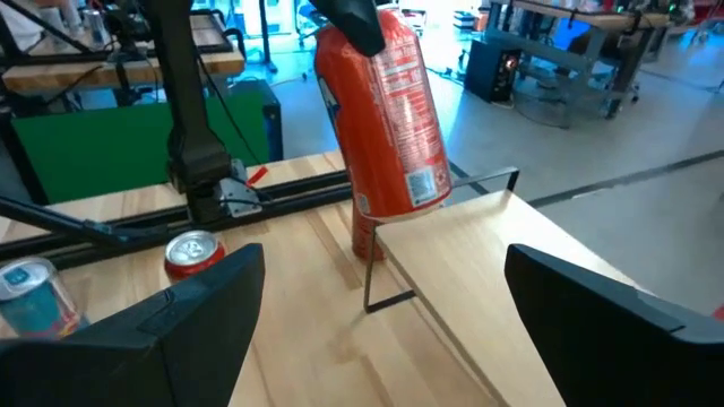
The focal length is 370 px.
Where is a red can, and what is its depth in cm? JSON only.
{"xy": [376, 88], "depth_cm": 20.0}
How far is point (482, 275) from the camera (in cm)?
35.4
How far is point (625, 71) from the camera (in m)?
2.987
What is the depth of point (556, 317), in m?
0.085
